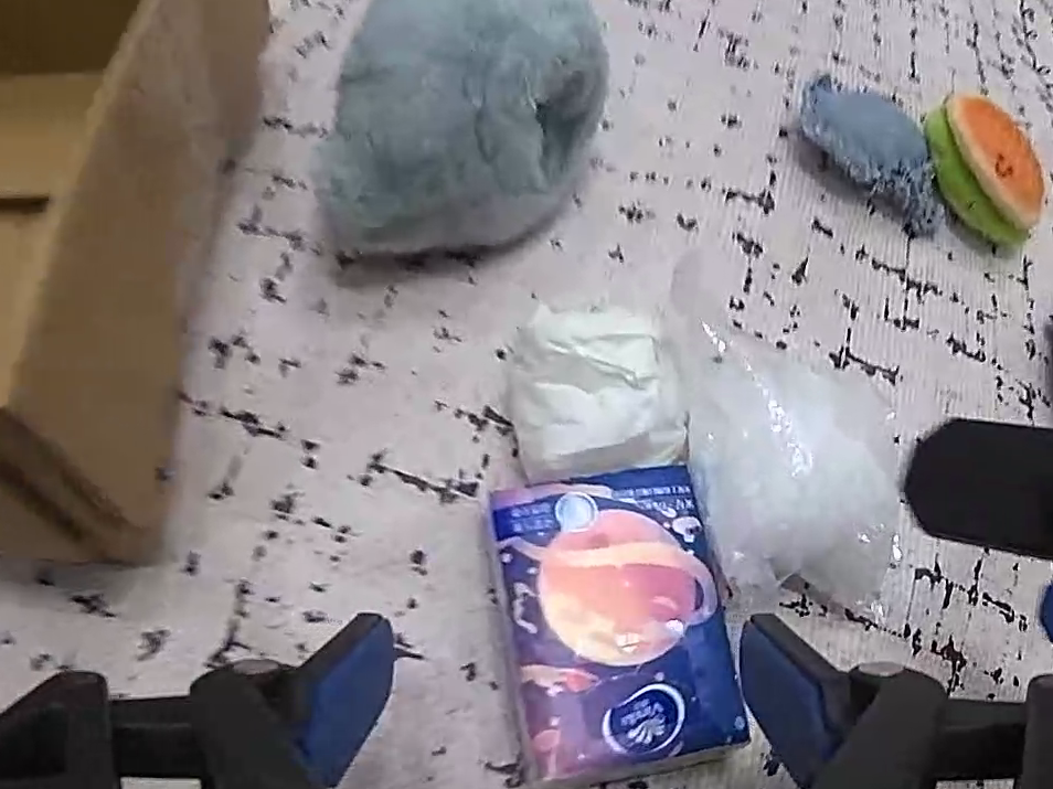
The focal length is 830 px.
Suppose the wrist-camera picture is spun 180 degrees. Of the tissue pack or the fluffy blue plush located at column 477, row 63, which ends up closer to the image's top?
Answer:
the tissue pack
Rotating the picture 90 degrees counterclockwise, which would sit farther right, the tissue pack or the fluffy blue plush?
Answer:
the tissue pack
